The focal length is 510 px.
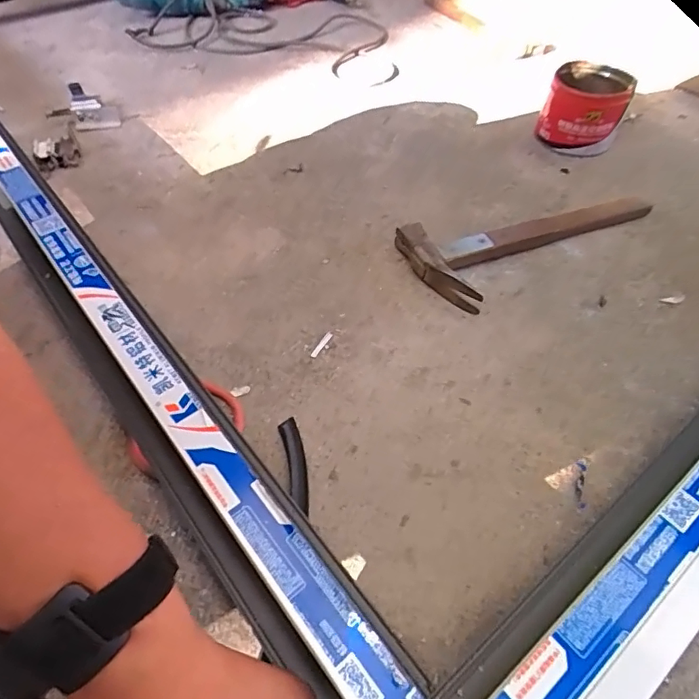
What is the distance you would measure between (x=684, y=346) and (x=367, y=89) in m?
0.888

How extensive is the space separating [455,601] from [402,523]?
6.6 centimetres

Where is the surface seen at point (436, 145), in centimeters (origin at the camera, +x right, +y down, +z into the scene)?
(14.0, -33.0, 82.9)

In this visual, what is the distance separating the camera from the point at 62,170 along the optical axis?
2.526 feet

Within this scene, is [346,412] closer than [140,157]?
Yes

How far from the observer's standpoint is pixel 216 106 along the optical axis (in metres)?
0.947

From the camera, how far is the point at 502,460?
44.6cm

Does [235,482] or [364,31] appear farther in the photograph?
[364,31]

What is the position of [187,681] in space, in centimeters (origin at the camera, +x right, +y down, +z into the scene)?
(-6.9, 14.1, 21.8)

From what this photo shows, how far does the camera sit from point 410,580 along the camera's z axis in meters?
0.384

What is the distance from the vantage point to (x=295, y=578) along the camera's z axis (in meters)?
0.286

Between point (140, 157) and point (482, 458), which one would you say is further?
point (140, 157)

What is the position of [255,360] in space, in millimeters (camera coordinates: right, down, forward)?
(-96, 11, 524)

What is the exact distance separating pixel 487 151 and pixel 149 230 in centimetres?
51.9

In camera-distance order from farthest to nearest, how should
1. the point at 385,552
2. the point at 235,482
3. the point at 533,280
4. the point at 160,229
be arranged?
the point at 160,229
the point at 533,280
the point at 385,552
the point at 235,482

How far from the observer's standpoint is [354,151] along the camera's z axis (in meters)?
0.841

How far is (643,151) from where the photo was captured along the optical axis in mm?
735

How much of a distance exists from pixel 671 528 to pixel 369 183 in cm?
59.7

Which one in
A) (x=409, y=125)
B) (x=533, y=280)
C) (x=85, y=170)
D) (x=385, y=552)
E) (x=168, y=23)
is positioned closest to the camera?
(x=385, y=552)

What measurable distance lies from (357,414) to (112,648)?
11.63 inches

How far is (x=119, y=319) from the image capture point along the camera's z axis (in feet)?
1.356

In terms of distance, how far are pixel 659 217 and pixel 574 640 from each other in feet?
1.805

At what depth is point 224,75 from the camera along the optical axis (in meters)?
1.131
